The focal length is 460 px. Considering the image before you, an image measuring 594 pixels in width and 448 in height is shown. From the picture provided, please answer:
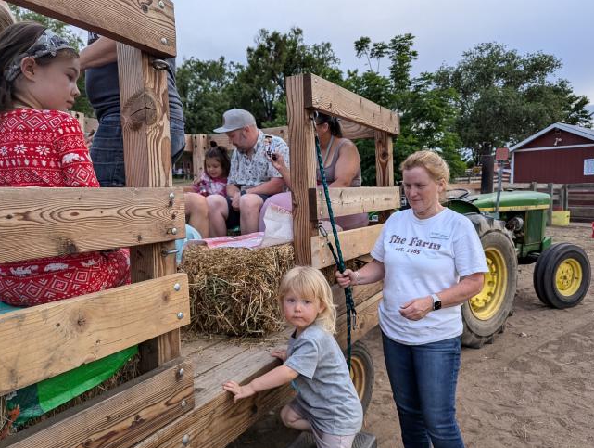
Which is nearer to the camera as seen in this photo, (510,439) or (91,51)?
(91,51)

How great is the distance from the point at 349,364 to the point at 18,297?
1614 millimetres

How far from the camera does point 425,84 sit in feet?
29.9

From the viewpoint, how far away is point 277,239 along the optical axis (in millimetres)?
2584

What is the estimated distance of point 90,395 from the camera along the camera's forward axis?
150 cm

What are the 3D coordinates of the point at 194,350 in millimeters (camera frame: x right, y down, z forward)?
(-510, 625, 2273)

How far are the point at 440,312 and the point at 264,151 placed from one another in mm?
2058

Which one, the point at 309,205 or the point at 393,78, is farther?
the point at 393,78

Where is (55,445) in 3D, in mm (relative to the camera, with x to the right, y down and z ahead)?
(-637, 583, 1207)

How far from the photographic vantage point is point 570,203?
1862cm

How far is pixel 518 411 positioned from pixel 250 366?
2.42 metres

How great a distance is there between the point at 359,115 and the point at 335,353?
1573 mm

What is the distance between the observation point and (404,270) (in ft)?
7.21

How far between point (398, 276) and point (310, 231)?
1.79 ft

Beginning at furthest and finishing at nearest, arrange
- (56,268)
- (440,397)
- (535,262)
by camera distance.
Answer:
(535,262) > (440,397) > (56,268)

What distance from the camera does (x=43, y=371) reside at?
116 cm

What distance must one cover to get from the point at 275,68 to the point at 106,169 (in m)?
32.6

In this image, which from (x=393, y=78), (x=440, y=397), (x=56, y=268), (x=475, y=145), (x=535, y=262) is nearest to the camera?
(x=56, y=268)

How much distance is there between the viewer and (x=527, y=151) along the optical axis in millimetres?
24783

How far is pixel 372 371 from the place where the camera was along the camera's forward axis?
3.07 metres

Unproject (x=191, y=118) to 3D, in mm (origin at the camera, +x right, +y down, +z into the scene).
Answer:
(-7972, -7968, 34731)

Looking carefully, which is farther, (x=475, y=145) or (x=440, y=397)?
(x=475, y=145)

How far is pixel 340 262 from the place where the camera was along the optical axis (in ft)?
7.80
